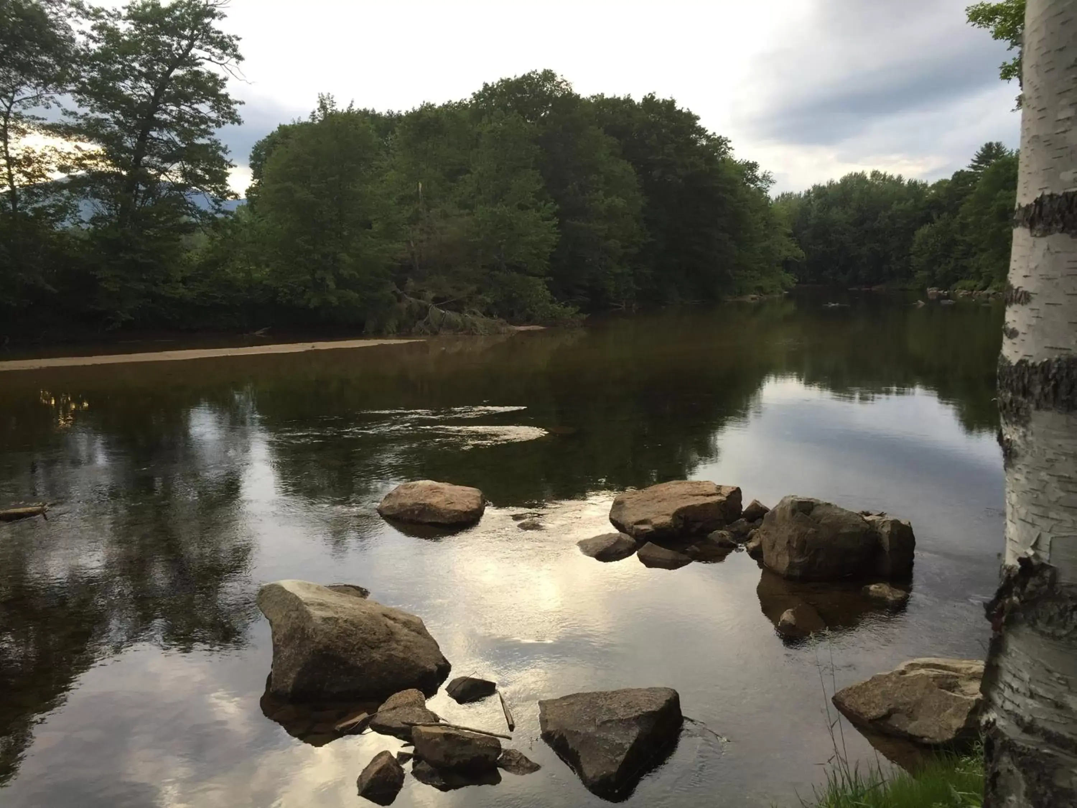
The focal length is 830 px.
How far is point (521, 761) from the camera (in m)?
5.54
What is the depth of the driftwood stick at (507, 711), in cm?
606.2
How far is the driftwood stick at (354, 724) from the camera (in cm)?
601.2
